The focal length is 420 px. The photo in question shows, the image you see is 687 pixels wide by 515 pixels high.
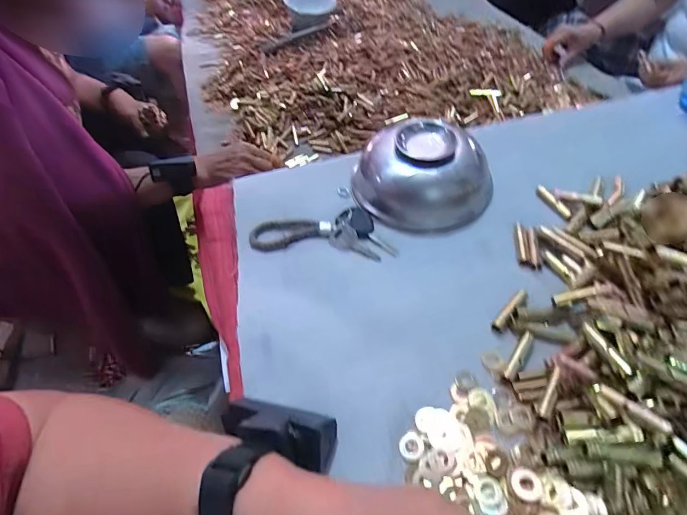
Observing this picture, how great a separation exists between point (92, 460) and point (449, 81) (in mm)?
862

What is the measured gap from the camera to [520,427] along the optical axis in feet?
0.98

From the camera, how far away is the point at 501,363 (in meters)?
0.32

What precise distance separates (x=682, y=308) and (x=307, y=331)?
10.65 inches

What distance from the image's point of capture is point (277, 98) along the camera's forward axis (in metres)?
0.92

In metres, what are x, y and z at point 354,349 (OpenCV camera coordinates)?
(0.009, 0.072, 0.337)

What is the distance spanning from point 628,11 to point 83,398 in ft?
4.53

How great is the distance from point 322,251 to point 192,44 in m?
1.14

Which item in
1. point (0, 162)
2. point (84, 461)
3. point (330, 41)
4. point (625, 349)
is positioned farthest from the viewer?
point (330, 41)

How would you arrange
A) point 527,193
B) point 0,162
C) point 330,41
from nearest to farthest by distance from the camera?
1. point 527,193
2. point 0,162
3. point 330,41

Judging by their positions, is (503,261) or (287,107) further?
(287,107)

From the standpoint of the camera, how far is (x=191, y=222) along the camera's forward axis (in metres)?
1.15

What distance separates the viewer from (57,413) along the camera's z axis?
0.29m

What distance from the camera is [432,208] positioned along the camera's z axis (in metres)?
0.41

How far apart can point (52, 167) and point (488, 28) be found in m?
1.04

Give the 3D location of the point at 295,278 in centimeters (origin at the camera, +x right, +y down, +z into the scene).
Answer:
(-4.3, 1.8, 37.8)

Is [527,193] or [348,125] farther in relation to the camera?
[348,125]

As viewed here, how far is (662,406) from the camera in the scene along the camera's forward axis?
266mm

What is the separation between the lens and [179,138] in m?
1.56

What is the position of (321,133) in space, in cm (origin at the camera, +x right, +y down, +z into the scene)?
(-4.5, -25.2, 84.9)

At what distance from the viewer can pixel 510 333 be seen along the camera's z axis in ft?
1.11

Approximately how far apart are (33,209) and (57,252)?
0.276 feet

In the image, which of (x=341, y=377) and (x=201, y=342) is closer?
(x=341, y=377)
